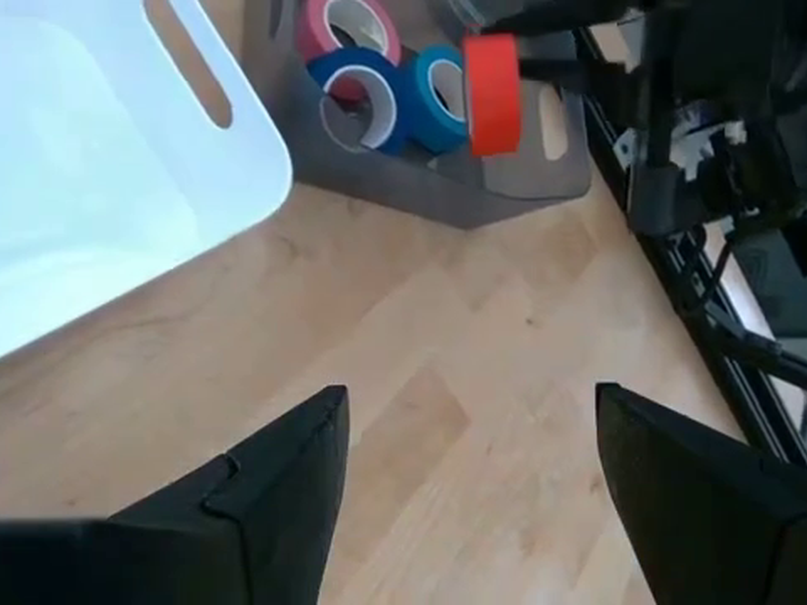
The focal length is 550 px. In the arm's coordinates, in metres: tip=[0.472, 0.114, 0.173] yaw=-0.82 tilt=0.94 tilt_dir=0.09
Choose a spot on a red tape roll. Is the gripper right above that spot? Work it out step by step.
Red tape roll: at (491, 61)
Where the gripper would land: (191, 454)
Gap right in the image ≈ 0.080 m
Gap up in the image ≈ 0.180 m
Image right, in the arm's axes = (cos(yaw), sin(yaw)) = (cos(-0.82), sin(-0.82)) = (0.682, -0.731)
Image up, in the arm's axes = (-sin(yaw), cos(yaw)) = (0.731, 0.682)
Move = gap right × image right + gap up × image up = 0.080 × (0.682, -0.731) + 0.180 × (0.731, 0.682) = (0.186, 0.064) m
Target = tip + move = (0.472, 0.114) + (0.186, 0.064) = (0.658, 0.178) m
Length of the move = √(0.186² + 0.064²) = 0.197 m
Lined up (within 0.02 m)? 0.197 ≥ 0.02, so no
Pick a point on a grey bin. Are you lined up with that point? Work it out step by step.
Grey bin: at (466, 192)
Where the gripper would land: (191, 454)
Gap right in the image ≈ 0.113 m
Gap up in the image ≈ 0.145 m
Image right, in the arm's axes = (cos(yaw), sin(yaw)) = (cos(-0.82), sin(-0.82)) = (0.682, -0.731)
Image up, in the arm's axes = (-sin(yaw), cos(yaw)) = (0.731, 0.682)
Move = gap right × image right + gap up × image up = 0.113 × (0.682, -0.731) + 0.145 × (0.731, 0.682) = (0.183, 0.016) m
Target = tip + move = (0.472, 0.114) + (0.183, 0.016) = (0.655, 0.130) m
Length of the move = √(0.183² + 0.016²) = 0.184 m
Lined up (within 0.02 m)? 0.184 ≥ 0.02, so no
